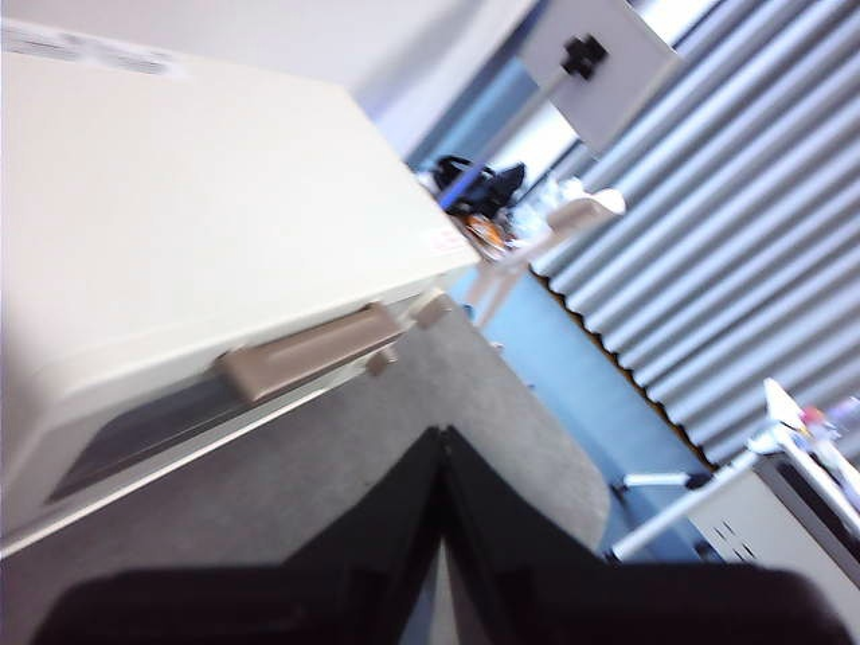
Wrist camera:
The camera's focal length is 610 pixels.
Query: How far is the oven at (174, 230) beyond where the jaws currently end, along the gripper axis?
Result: 17.8 centimeters
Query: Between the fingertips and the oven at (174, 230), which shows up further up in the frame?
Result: The oven at (174, 230)
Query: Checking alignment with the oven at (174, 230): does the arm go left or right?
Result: Left
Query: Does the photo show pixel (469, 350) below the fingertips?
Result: No
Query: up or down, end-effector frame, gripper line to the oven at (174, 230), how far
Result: Up 1.2 centimeters
